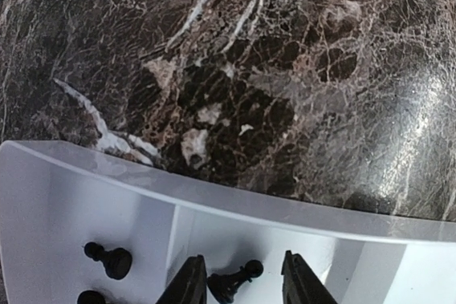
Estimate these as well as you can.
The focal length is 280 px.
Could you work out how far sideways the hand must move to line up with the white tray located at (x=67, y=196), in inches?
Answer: left 3.4 inches
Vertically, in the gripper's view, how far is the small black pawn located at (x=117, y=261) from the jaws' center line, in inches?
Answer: down 0.5 inches
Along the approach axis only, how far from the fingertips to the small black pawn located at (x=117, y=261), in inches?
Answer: 0.3 inches
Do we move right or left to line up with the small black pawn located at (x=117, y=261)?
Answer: left
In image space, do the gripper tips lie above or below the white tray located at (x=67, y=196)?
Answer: below
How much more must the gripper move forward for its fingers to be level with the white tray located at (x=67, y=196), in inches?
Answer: 1.1 inches
